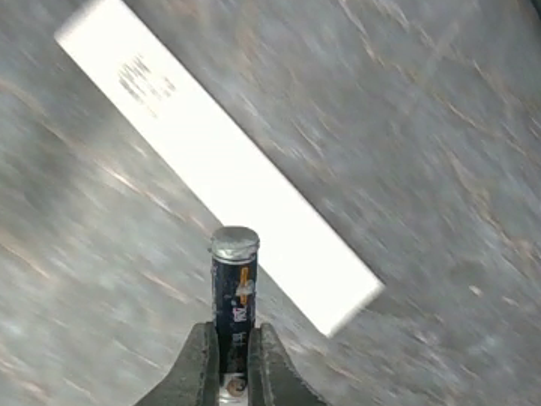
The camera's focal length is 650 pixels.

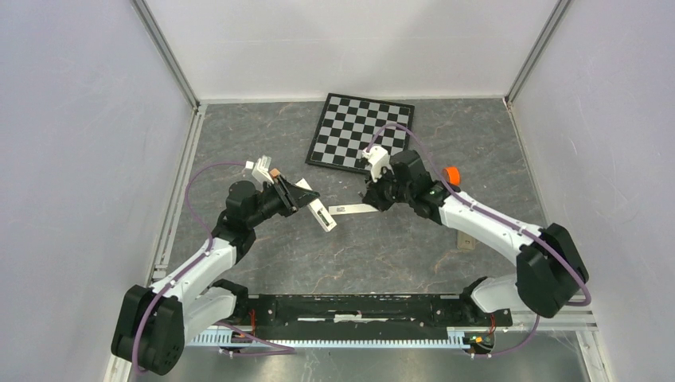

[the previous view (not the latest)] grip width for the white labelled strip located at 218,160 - 1 in
